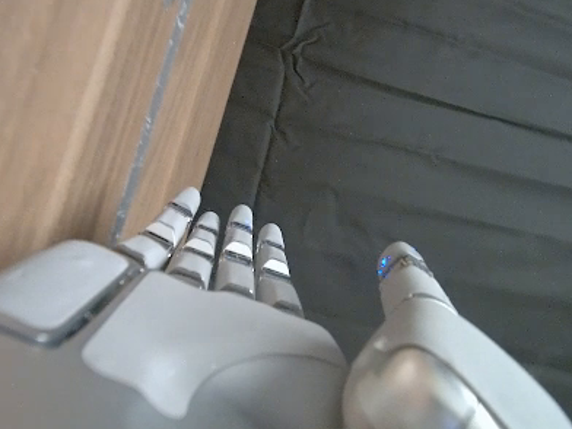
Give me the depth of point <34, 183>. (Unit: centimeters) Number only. 13.7
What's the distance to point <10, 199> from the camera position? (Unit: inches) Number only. 5.0
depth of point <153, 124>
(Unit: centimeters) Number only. 25.1
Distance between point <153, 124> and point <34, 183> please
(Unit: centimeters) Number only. 12.6
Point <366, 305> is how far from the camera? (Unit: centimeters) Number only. 55.2
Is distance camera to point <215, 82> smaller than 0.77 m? Yes.
